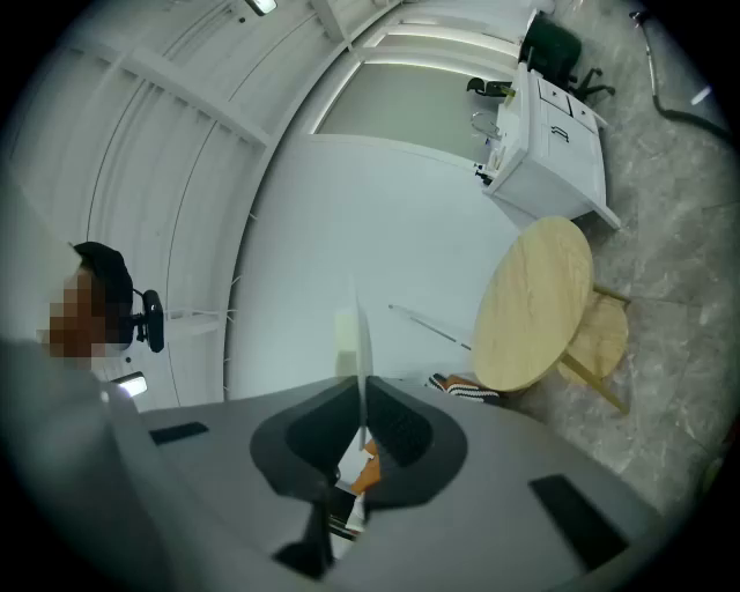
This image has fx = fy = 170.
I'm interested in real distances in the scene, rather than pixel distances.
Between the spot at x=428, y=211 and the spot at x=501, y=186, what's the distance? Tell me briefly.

Straight line: 0.50 m.

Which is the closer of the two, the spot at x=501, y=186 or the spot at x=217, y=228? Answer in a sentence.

The spot at x=501, y=186 is closer to the camera.

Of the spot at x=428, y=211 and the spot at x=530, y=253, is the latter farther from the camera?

Nope.

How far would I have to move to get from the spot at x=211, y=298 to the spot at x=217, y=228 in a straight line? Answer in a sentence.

They're about 0.71 m apart.

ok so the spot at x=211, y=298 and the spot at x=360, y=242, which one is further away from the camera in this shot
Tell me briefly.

The spot at x=211, y=298, I'd say.

